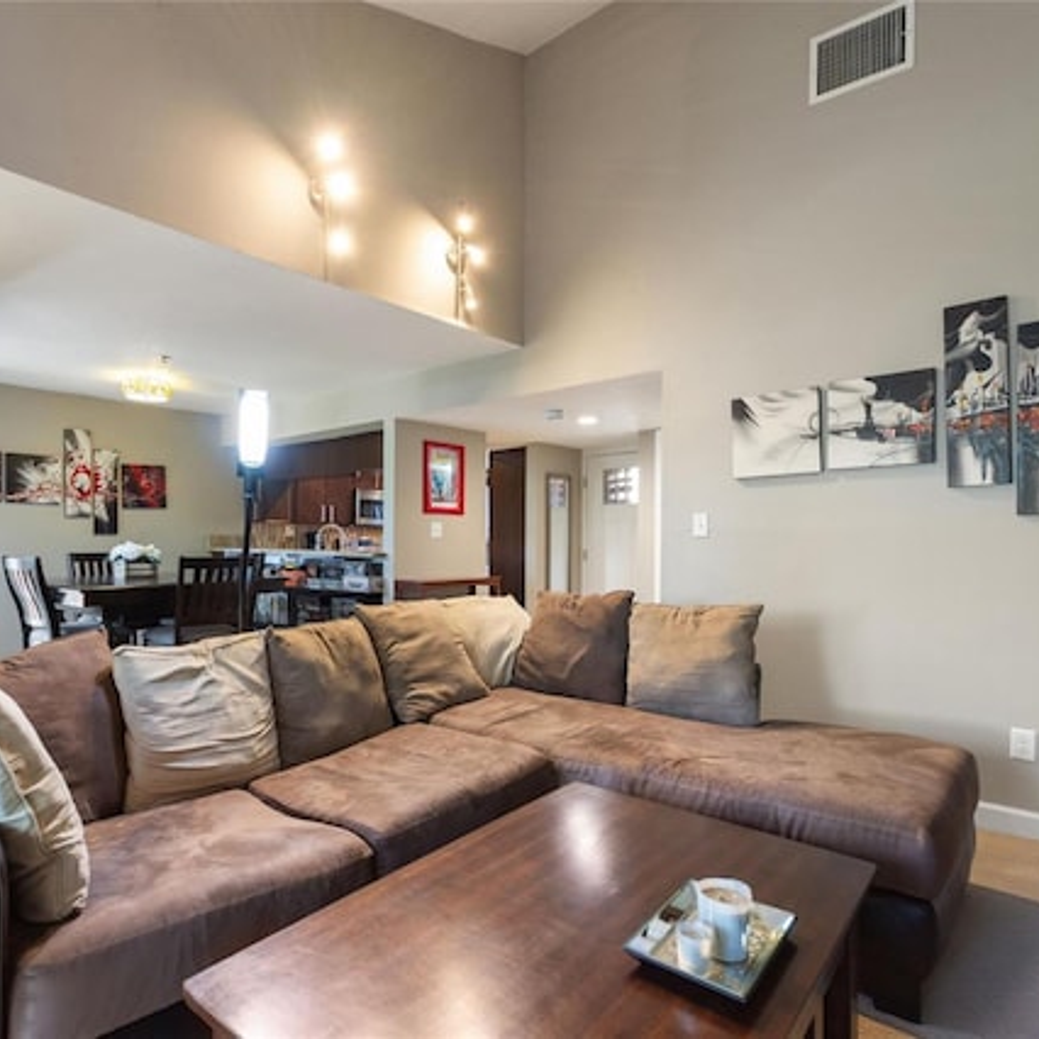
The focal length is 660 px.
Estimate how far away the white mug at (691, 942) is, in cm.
108.3
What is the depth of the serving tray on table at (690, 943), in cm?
111.2
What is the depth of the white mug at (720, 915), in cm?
108.8
